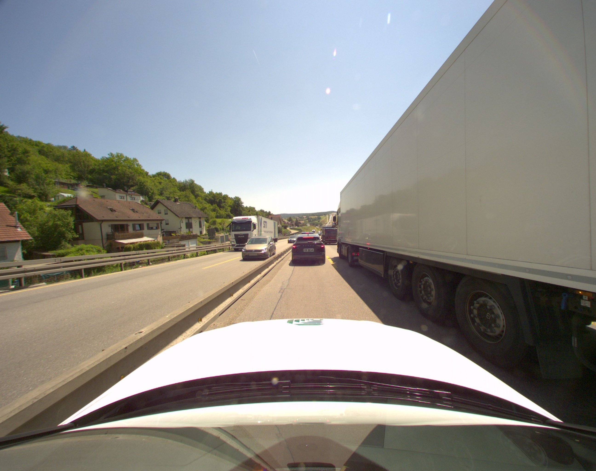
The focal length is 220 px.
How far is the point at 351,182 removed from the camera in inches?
384

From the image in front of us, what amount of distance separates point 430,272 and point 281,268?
7.38m

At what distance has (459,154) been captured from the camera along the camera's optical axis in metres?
2.92

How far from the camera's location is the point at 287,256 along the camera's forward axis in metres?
16.5

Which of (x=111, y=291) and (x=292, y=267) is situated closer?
(x=111, y=291)

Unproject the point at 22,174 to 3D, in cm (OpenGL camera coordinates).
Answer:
(-6505, 1363, -5179)

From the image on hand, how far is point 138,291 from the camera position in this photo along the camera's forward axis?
21.0 ft

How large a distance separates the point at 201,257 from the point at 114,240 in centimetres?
2624

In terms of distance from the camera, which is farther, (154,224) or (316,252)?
(154,224)

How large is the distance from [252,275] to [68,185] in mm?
102316

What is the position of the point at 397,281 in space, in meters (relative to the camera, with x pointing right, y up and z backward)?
(2.24, -1.09, -5.26)

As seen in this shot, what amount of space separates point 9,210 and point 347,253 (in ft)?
136

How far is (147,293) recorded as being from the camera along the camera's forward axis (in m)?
6.11

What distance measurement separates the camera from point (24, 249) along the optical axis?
27314mm

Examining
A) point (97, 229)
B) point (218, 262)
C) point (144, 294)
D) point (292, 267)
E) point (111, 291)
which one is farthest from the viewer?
point (97, 229)

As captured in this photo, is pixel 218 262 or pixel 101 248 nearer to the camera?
pixel 218 262

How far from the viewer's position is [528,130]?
79.6 inches

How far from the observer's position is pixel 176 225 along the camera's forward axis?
6001cm

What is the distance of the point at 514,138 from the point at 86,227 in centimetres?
4669

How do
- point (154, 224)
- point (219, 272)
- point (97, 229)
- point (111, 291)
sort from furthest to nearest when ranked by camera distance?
point (154, 224) > point (97, 229) > point (219, 272) > point (111, 291)

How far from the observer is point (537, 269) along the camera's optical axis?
6.48ft

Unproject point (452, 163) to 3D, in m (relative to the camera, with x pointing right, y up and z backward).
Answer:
(2.06, 0.95, -3.05)

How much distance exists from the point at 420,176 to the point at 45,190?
78557mm
